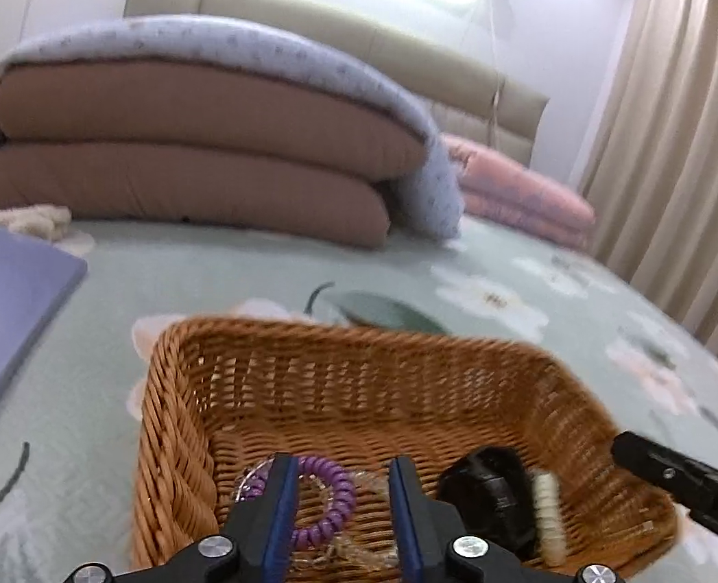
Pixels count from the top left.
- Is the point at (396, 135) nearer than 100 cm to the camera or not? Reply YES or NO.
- YES.
